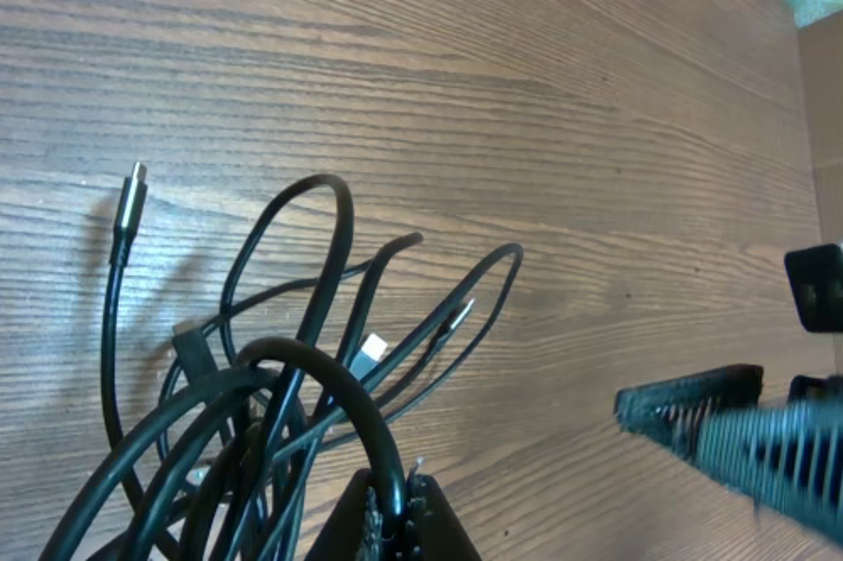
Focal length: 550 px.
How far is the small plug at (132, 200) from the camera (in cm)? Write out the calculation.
Physical span ≈ 5.0 cm
Edges: (117, 263), (141, 163)
Apparent span = √((141 - 117)² + (263 - 163)²) = 103 px
Distance from the camera = focal length · physical span / apparent span = 550 · 5.0 / 103 = 26.7 cm
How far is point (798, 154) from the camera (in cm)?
77.2
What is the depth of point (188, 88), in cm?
28.2
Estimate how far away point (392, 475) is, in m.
0.09
